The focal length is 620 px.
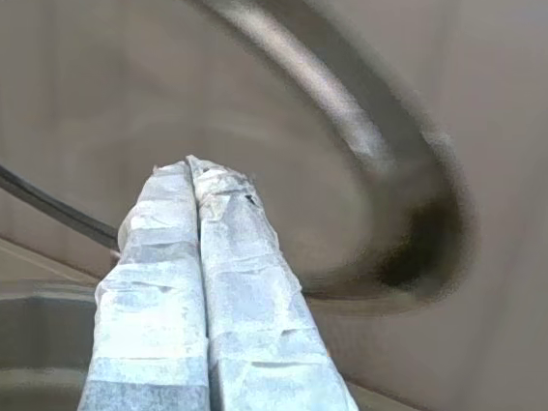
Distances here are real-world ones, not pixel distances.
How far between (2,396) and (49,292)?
0.272ft

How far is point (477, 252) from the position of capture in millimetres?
429

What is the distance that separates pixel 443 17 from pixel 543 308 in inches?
7.65

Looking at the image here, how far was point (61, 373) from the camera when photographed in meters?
0.412

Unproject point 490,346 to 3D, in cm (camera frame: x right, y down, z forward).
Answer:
(14.2, 9.7, 45.4)

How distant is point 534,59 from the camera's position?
0.369 meters

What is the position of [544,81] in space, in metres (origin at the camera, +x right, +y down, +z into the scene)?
(0.144, -0.068, 0.373)

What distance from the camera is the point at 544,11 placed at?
1.174 ft

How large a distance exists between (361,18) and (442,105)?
7.1 centimetres

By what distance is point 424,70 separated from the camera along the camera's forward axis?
0.393m

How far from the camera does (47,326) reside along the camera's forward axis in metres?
0.401

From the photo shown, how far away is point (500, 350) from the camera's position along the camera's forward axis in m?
0.452

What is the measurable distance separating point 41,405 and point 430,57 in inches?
13.35

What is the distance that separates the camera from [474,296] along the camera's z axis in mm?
444

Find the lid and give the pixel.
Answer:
[102,56]
